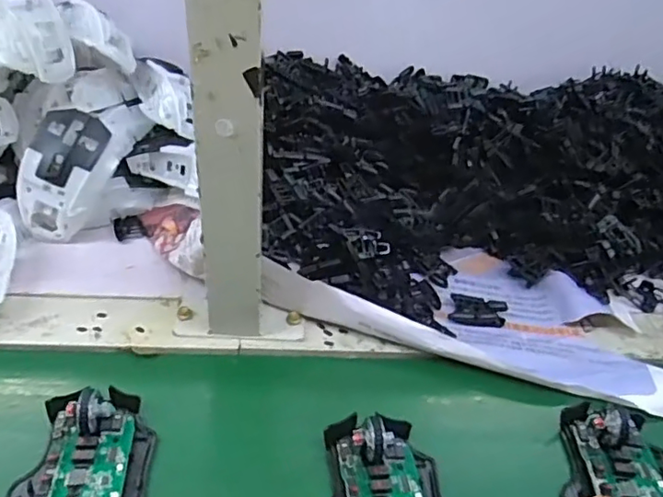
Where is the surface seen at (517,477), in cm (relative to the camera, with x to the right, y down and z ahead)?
(12.1, 14.9, 38.5)

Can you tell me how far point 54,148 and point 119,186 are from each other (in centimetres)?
6.3

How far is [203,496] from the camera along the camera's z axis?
336 mm

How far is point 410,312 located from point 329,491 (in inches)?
6.03

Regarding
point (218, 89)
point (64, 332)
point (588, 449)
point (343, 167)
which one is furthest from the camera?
point (343, 167)

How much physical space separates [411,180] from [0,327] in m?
0.376

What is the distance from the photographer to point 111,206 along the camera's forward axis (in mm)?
509

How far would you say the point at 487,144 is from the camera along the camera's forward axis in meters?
0.572

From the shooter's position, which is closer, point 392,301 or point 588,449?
point 588,449

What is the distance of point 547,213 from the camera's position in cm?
54.4

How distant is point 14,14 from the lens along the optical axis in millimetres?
413

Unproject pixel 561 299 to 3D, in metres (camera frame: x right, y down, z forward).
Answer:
(0.187, 0.042, 0.484)

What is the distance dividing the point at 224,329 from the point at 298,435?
93 mm

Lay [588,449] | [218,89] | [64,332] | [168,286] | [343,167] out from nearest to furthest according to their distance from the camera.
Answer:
[218,89] → [588,449] → [64,332] → [168,286] → [343,167]

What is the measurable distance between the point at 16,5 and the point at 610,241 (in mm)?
520

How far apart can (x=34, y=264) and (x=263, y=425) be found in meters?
0.243

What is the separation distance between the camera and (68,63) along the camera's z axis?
1.513 ft

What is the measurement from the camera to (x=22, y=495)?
0.320m

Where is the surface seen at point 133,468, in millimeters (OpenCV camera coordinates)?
(-118, 131, 341)

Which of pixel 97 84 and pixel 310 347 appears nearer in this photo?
pixel 310 347

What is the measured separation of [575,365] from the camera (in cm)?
44.4

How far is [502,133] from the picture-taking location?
57.0 centimetres

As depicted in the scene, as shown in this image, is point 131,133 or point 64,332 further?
point 131,133
